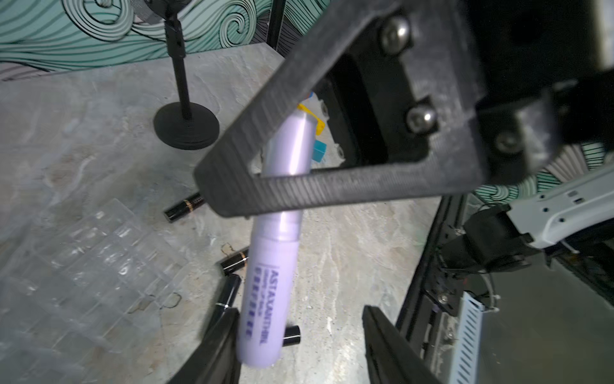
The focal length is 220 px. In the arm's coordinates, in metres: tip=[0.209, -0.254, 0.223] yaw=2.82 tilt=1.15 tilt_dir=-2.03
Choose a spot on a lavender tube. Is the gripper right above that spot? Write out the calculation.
Lavender tube: at (265, 299)
Spot straight below the gripper: (250, 355)
Gap right in the image ~ -0.020 m (measured in the arm's xy plane; from this camera angle, the point appears right of the landing spot)
Gap up in the image ~ 0.001 m
Image right, in the arm's axes = (cos(yaw), sin(yaw)) = (cos(2.82), sin(2.82)) = (-0.949, 0.316)
Image up, in the arm's axes = (-sin(yaw), cos(yaw)) = (-0.316, -0.949)
Move = gap right * image right + gap up * image up = -0.020 * (-0.949, 0.316) + 0.001 * (-0.316, -0.949) = (0.019, -0.007) m
New position = tip + move = (0.209, -0.254) + (0.019, -0.007) = (0.228, -0.261) m
Length of the move = sqrt(0.019**2 + (-0.007)**2) = 0.02025 m
Lined up (within 0.02 m)? 0.02025 >= 0.02, so no
